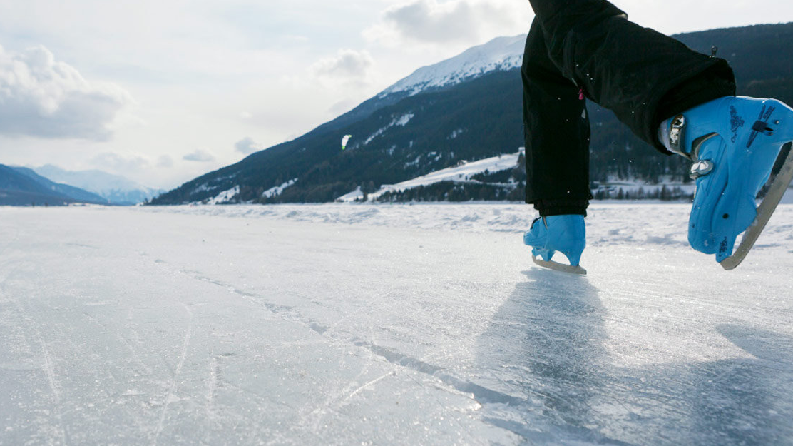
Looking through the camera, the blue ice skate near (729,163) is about 864 mm away.
